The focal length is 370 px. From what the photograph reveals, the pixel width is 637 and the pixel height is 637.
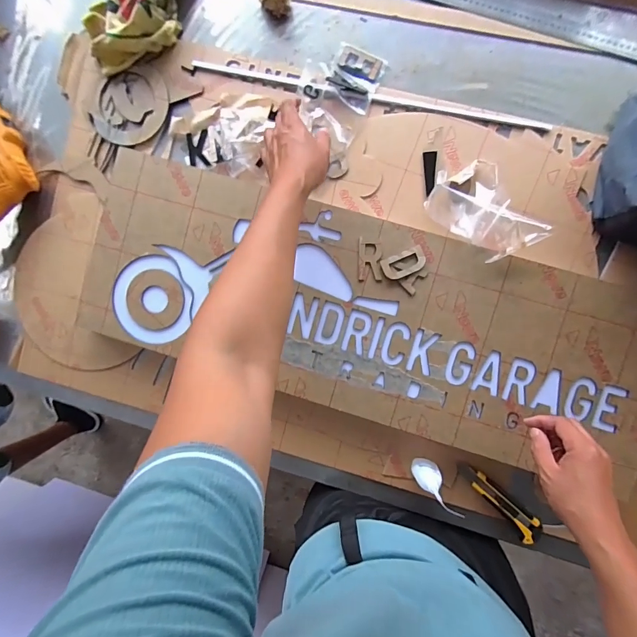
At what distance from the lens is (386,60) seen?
0.609m

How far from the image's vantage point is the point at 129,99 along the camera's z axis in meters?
0.645

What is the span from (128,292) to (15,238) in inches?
11.83

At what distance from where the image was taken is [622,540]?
38.6 cm

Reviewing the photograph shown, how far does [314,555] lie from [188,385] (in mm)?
372

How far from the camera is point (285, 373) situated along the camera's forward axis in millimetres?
592

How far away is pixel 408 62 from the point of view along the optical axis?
60.6 centimetres

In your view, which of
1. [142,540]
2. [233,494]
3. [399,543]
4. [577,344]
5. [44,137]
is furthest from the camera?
[44,137]

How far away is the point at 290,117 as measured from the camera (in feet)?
1.568

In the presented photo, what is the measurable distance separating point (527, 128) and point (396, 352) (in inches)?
16.25

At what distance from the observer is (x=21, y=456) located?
116.5 centimetres

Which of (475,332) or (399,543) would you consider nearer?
(399,543)

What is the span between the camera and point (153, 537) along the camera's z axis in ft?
0.591

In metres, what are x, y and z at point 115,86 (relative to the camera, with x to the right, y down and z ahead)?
(-0.352, -0.403, 0.647)

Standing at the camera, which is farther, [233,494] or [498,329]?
[498,329]

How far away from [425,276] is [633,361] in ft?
1.072

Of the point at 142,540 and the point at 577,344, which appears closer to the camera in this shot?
the point at 142,540

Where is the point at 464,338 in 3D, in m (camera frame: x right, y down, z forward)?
(0.224, 0.031, 0.571)

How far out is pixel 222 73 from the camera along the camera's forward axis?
2.079ft

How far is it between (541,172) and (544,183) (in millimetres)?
18

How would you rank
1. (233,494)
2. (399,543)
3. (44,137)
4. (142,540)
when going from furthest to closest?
(44,137), (399,543), (233,494), (142,540)

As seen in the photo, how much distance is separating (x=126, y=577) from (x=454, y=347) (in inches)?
20.01

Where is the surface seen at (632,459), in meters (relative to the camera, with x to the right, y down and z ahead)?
(0.467, 0.211, 0.555)
